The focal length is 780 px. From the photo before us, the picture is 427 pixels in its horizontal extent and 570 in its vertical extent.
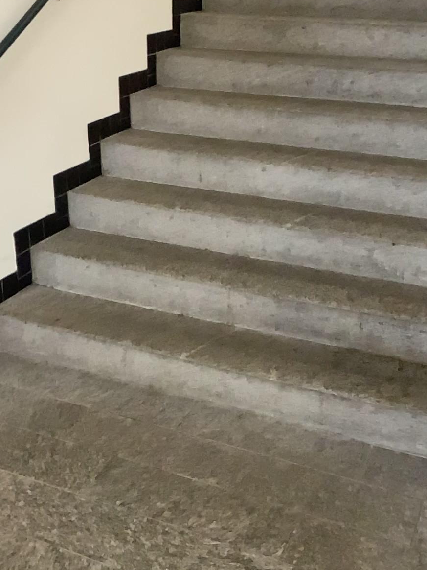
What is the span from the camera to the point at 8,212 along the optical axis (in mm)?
3071

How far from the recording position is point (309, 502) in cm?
226

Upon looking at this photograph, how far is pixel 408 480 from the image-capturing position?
235 centimetres

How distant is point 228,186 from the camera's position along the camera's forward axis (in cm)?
330

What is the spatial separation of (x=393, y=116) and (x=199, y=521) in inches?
80.8

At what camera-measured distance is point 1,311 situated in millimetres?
3032

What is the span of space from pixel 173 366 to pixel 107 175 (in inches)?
45.7

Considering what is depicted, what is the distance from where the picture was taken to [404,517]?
2.21 m

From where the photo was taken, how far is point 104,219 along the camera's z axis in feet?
10.7

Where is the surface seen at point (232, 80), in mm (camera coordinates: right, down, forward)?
(93, -998, 3794)

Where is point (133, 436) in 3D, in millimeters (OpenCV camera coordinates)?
(-259, 488, 2541)

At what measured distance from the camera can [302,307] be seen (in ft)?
9.34

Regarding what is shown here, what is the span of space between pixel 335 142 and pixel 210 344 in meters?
1.16

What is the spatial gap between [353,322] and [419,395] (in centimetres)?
36

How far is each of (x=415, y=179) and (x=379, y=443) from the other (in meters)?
1.19

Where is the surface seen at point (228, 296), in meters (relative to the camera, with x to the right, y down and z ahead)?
(0.06, 0.04, 2.92)

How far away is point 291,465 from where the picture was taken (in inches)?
95.1

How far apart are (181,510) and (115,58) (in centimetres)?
225
